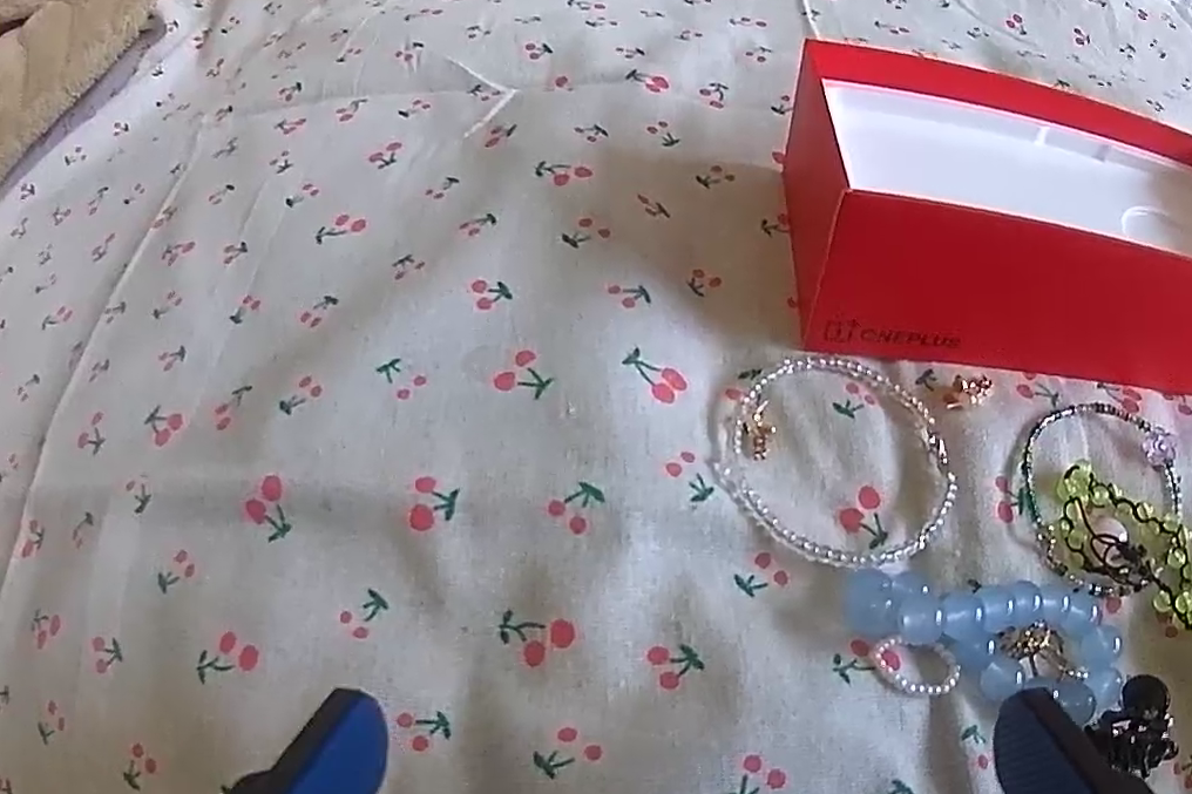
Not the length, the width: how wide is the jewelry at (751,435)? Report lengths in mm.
around 65 mm
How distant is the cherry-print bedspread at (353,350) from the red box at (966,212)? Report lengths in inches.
around 6.7 in
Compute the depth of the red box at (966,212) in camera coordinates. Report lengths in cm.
around 15.9 cm
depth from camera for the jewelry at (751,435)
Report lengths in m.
around 0.194 m
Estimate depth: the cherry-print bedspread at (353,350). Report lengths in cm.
around 18.9 cm
